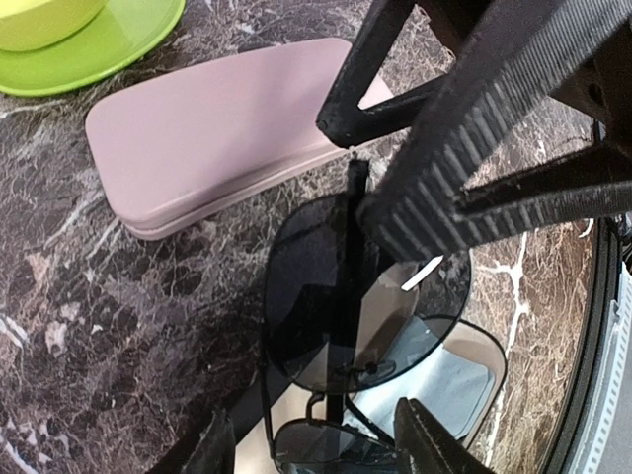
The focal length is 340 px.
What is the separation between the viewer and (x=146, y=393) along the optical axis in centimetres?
13.2

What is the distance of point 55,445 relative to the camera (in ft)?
0.36

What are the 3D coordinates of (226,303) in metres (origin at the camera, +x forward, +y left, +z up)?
(0.155, 0.038, -0.031)

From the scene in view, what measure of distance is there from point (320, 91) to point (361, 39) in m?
0.07

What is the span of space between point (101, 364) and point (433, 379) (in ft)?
0.54

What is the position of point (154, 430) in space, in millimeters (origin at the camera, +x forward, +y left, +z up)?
(128, 70, -88)

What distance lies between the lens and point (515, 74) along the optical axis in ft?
0.12

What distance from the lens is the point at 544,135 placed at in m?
0.29

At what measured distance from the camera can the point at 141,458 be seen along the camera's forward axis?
12.1 centimetres

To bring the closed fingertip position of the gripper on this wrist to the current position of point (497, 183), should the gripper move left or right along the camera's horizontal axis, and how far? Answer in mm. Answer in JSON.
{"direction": "right", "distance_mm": 37}

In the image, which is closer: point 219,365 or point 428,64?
point 219,365

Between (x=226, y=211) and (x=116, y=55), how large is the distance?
12.3 centimetres

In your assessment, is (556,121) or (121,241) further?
(556,121)

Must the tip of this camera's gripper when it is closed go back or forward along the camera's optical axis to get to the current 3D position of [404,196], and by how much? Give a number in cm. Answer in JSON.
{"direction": "back", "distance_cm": 3.7}

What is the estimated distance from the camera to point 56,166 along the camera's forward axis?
0.472ft

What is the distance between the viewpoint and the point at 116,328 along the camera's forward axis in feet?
0.45

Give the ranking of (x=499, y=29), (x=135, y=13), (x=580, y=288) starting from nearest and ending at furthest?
1. (x=499, y=29)
2. (x=135, y=13)
3. (x=580, y=288)

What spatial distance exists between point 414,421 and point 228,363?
9.7 centimetres

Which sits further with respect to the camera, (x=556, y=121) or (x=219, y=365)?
(x=556, y=121)

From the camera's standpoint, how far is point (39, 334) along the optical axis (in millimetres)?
122

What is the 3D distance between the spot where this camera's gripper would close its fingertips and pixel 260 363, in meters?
0.07

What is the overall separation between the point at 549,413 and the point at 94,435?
1.014ft

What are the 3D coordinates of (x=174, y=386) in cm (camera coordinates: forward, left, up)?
(13.7, 6.1, -6.8)

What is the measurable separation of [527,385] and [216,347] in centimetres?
21.9

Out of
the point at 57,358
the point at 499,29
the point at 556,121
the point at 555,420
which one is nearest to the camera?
the point at 499,29

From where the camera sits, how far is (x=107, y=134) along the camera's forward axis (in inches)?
5.06

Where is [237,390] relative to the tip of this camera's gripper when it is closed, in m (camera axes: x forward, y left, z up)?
(0.054, 0.035, -0.017)
